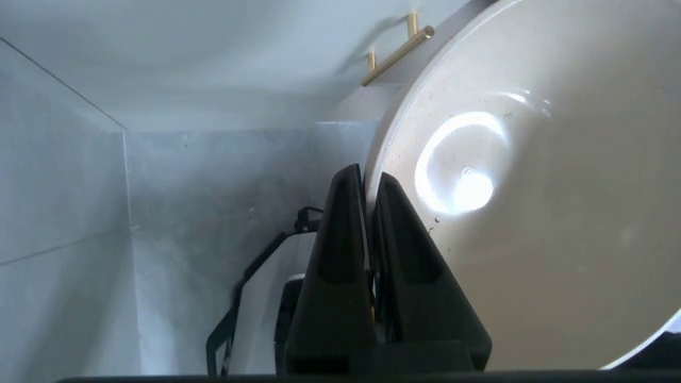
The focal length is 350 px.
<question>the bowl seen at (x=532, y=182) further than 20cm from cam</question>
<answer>no</answer>
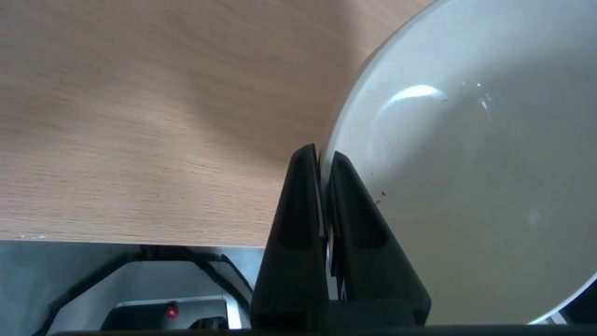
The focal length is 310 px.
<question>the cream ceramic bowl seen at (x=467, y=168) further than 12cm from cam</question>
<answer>yes</answer>
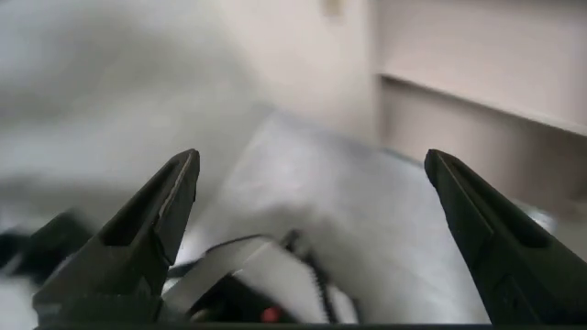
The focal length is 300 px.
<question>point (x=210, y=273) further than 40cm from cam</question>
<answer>yes</answer>
